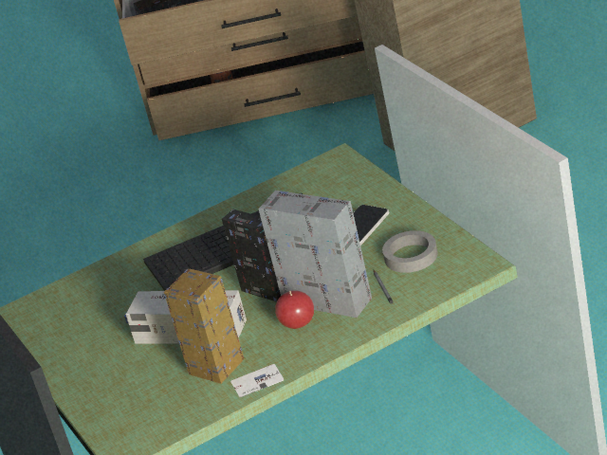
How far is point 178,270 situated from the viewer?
3.353m

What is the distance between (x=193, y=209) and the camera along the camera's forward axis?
4.745 m

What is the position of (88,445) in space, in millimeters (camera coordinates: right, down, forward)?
(-378, 383, 2988)

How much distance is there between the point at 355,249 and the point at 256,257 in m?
0.204

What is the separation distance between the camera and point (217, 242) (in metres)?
3.409

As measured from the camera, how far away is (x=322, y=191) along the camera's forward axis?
11.550 feet

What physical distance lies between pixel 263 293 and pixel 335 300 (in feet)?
0.556

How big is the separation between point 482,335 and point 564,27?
1692 mm

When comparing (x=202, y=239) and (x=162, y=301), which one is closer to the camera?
(x=162, y=301)

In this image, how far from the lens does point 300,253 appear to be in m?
3.111

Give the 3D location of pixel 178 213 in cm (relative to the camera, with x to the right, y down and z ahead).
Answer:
(-34.9, -3.8, 474.3)

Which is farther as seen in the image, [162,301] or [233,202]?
[233,202]

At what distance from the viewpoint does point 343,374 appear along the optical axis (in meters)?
4.007

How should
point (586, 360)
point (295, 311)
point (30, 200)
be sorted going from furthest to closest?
point (30, 200)
point (586, 360)
point (295, 311)

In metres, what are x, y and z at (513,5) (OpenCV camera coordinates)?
(0.565, -0.598, 4.564)

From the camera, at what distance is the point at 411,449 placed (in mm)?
3743

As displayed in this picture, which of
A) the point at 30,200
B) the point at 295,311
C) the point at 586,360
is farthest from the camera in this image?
the point at 30,200

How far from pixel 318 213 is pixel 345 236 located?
0.067 metres

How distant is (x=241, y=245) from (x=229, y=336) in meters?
0.218

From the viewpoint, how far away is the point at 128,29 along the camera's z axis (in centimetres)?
474.4

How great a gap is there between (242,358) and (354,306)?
227mm

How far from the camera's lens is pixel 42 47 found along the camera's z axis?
19.021 ft
